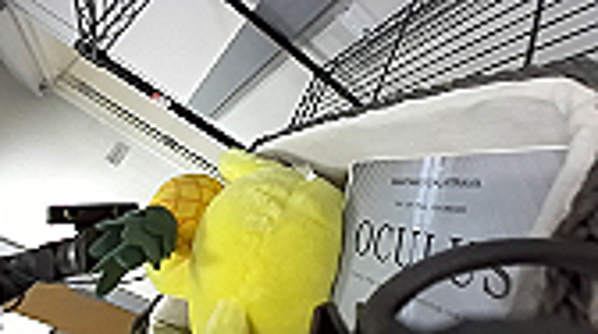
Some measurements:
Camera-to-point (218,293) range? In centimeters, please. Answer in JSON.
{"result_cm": 27.0}
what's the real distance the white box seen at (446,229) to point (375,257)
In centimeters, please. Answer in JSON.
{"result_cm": 6.6}
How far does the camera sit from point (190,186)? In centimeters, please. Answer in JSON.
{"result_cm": 33.8}
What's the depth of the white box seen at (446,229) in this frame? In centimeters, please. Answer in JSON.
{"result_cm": 20.5}
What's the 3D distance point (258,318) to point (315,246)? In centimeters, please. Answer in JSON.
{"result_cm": 7.7}
